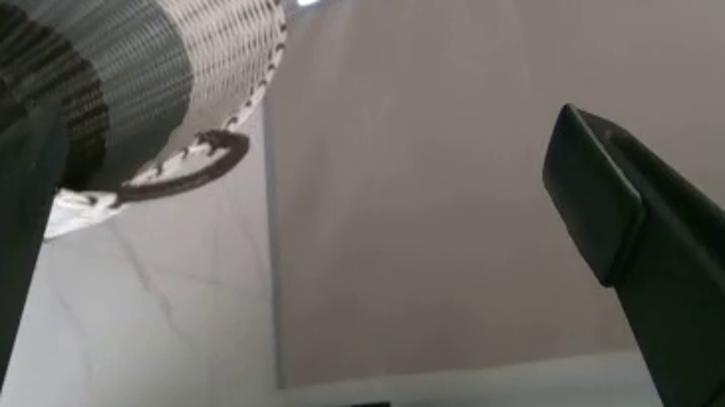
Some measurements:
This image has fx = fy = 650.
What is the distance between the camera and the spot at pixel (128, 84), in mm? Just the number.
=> 847
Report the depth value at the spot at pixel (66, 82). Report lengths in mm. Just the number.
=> 851
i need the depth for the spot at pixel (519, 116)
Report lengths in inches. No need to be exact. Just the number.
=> 43
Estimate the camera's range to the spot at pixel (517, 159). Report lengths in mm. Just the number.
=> 1077
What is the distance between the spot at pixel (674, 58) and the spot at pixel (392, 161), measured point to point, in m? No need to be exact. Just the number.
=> 0.47
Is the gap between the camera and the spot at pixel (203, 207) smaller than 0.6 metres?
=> nope
